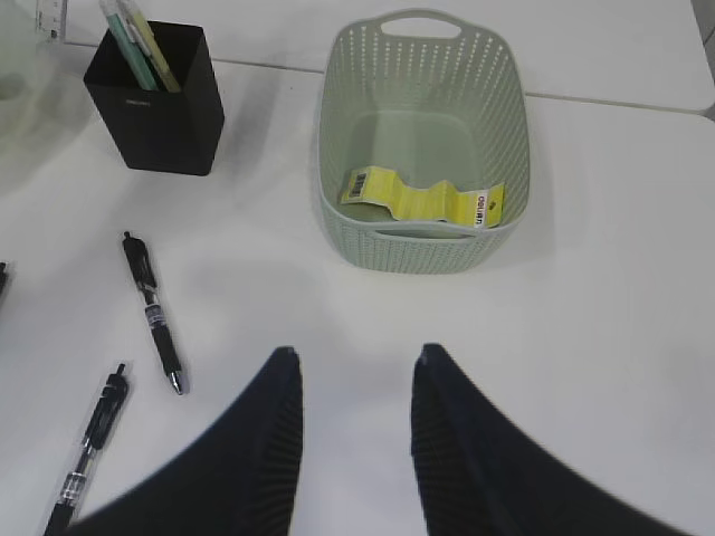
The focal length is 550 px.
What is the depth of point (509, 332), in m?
0.423
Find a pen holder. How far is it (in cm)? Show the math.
Position in the image: (164, 131)
Edge pixels: (102, 116), (217, 88)
Apparent size = √((217 − 102)² + (116 − 88)²) = 118 px
Actual size ≈ 9.6 cm
Depth = focal length × actual size / apparent size = 550 × 9.6 / 118 = 44.7 cm
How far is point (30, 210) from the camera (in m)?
0.469
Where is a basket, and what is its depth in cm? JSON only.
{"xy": [428, 108], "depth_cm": 53.0}
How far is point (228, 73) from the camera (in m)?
0.557
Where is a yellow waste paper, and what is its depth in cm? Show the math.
Position in the image: (373, 184)
Edge pixels: (348, 187), (501, 209)
Apparent size = √((501 − 348)² + (209 − 187)²) = 155 px
Actual size ≈ 12.9 cm
Depth = focal length × actual size / apparent size = 550 × 12.9 / 155 = 45.8 cm
